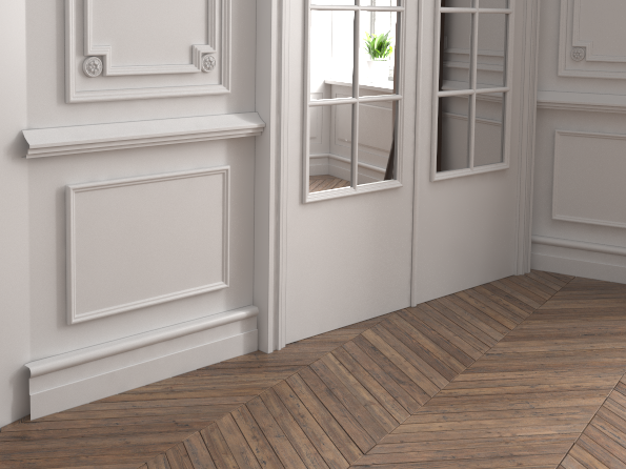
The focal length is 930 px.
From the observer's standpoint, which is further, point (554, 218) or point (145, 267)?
point (554, 218)

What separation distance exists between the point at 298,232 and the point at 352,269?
331mm

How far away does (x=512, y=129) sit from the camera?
406 cm

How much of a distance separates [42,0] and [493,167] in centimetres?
216

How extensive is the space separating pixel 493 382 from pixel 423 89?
1.17 meters

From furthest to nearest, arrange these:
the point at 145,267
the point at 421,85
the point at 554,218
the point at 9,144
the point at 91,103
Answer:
the point at 554,218, the point at 421,85, the point at 145,267, the point at 91,103, the point at 9,144

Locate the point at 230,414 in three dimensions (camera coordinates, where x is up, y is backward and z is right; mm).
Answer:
(-510, -2761, -237)

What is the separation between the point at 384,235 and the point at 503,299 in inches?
25.4

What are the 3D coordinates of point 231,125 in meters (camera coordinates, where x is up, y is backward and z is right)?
(0.35, -2.98, -0.26)

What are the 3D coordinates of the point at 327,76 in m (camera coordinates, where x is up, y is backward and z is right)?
(0.55, -3.23, 0.05)

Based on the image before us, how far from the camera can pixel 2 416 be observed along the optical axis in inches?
104

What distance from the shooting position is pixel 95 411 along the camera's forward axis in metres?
2.76

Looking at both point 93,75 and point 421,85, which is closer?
point 93,75

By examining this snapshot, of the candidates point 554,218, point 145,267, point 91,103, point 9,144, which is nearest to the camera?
point 9,144

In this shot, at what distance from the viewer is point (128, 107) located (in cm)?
276

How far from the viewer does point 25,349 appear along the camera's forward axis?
2.67m

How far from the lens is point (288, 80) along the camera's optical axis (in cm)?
309

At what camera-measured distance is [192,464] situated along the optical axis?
2.48 m

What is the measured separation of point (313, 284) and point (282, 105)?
67 cm

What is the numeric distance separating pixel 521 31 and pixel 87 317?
2.27 metres

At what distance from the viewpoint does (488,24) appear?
12.5ft

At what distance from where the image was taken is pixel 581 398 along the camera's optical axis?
294 cm

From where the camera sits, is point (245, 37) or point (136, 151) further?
point (245, 37)
